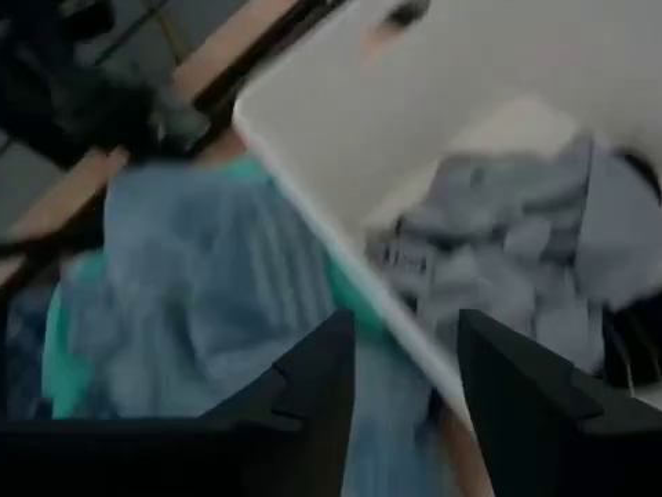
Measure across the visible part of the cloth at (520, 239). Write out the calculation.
Physical size ~ 18.9 cm
Opposite edges: (440, 164), (602, 317)
Size in pixels = sqrt((602 - 440)**2 + (317 - 164)**2) = 223 px
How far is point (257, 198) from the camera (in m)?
0.362
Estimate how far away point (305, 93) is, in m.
0.348
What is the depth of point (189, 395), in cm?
36.1
